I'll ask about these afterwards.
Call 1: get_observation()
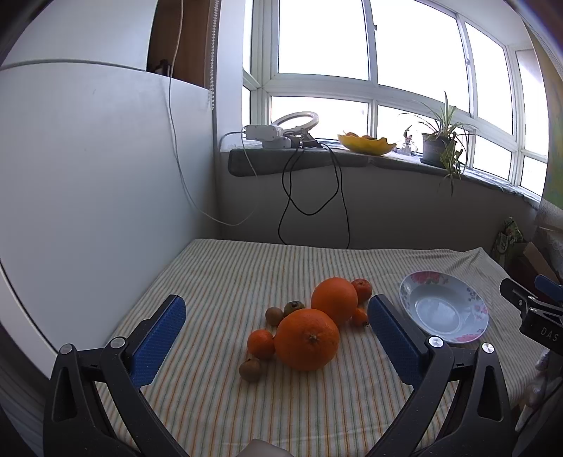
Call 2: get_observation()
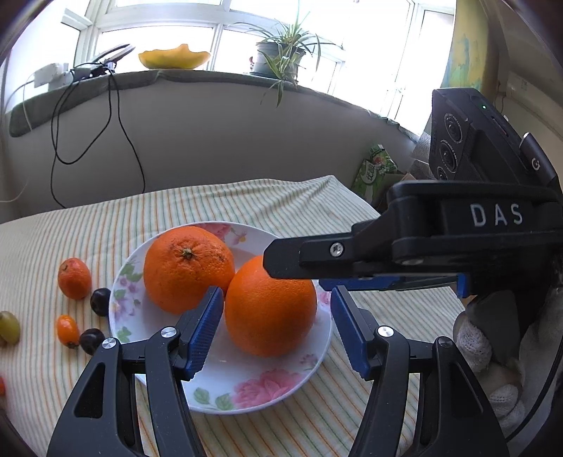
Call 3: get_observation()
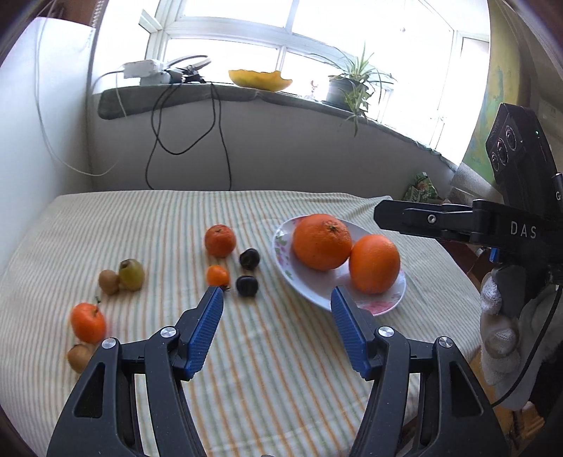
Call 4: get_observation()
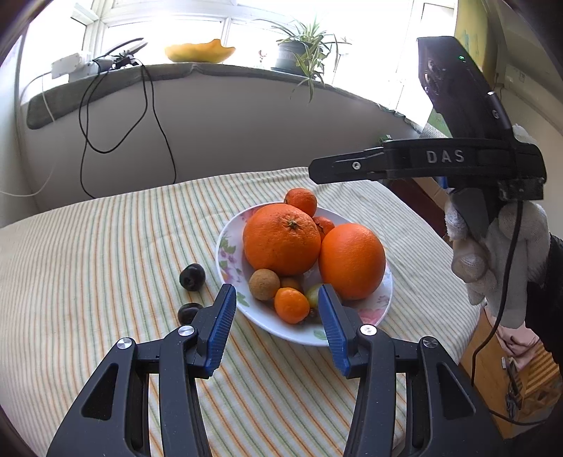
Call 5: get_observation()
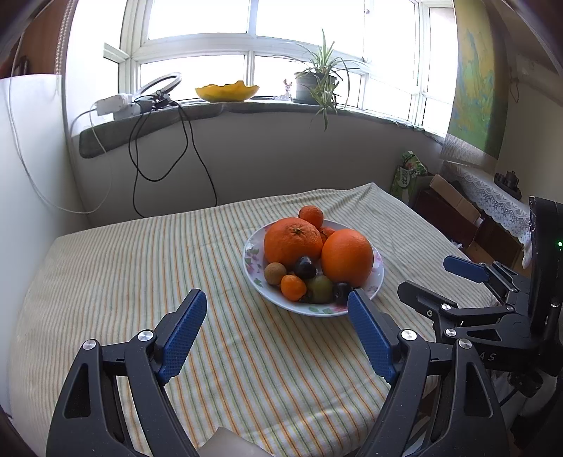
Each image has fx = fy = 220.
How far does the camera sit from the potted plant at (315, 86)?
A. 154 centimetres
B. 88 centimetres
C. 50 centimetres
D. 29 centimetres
C.

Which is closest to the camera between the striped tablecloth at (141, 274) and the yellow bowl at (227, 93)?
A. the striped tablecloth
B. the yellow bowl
A.

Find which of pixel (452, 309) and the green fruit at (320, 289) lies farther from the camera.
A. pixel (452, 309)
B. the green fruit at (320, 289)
B.

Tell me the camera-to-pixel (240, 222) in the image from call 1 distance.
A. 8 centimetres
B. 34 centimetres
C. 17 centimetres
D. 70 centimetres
D.

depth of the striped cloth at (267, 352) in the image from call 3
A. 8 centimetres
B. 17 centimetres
B.

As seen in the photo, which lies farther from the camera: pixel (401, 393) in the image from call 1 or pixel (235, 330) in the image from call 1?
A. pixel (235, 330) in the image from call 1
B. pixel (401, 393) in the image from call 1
A.

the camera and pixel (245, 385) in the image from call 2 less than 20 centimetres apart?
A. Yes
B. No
A.

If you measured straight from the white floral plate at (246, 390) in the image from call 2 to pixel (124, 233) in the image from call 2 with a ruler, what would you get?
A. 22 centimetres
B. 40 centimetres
A.

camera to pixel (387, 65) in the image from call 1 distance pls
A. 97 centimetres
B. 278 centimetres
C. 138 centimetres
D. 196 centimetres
A.

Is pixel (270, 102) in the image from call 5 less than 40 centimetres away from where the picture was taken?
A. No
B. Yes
A.

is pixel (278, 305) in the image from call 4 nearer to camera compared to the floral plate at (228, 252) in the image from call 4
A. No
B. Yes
B.

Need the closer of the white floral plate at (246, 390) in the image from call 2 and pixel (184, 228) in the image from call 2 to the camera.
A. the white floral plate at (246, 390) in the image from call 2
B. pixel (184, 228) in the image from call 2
A.

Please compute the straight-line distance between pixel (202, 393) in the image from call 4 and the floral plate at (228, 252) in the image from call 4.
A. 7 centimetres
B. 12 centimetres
B.

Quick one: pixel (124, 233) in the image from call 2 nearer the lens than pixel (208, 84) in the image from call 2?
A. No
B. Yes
B.

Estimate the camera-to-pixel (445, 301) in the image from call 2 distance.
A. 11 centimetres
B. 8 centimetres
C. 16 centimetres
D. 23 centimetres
D.

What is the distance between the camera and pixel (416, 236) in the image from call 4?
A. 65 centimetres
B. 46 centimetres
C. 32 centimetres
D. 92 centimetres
C.

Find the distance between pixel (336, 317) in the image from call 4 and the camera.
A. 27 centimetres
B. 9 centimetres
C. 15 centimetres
B.

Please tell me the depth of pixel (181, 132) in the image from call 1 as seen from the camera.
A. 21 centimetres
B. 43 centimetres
B.

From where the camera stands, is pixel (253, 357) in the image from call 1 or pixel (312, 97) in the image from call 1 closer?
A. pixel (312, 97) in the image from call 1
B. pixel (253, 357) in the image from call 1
B.

